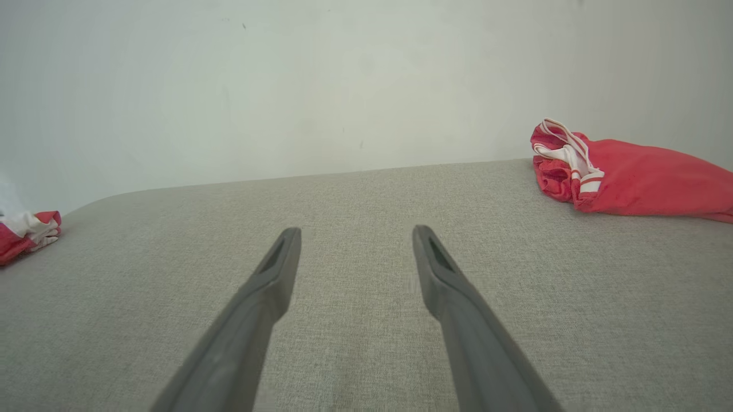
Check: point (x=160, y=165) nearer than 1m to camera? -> Yes
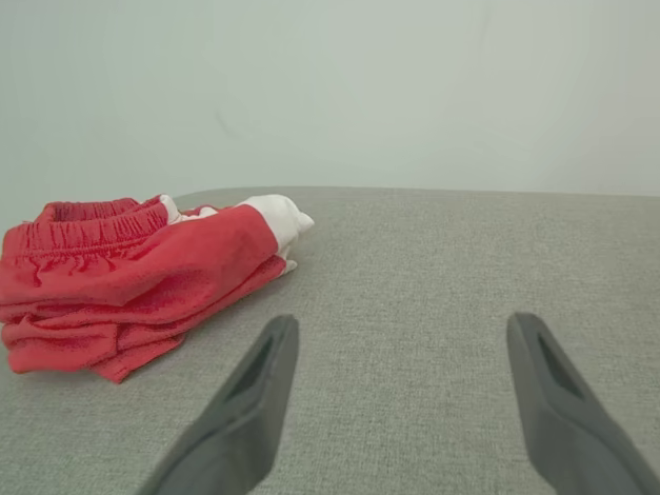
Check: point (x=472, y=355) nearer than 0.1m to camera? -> No
